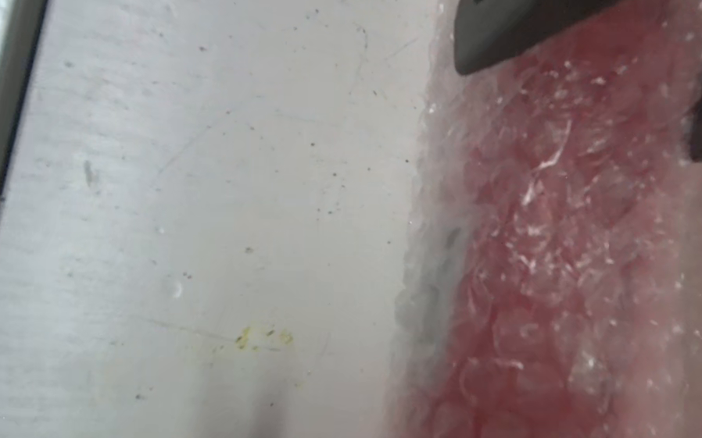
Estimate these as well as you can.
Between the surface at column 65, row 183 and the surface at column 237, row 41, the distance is five centimetres.
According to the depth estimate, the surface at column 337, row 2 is fifteen centimetres from the camera.
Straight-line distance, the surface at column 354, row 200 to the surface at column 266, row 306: three centimetres.
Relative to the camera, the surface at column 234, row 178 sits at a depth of fifteen centimetres.
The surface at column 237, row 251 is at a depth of fifteen centimetres.
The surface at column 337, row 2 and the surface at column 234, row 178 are five centimetres apart.
